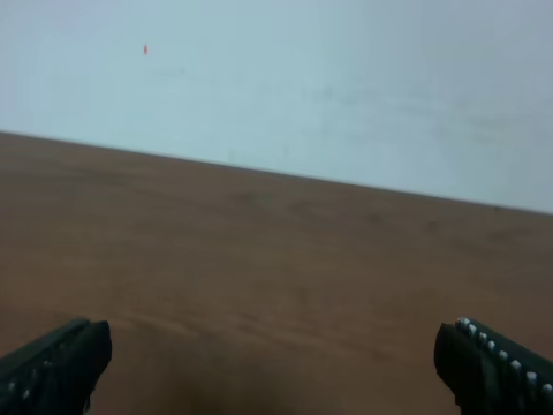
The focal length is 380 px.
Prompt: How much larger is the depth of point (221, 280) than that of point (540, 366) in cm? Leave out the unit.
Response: 33.8

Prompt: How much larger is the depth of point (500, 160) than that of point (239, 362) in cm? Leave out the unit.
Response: 28.9

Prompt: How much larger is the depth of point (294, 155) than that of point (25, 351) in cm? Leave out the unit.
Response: 54.8

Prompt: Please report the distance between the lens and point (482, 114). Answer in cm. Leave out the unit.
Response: 57.7

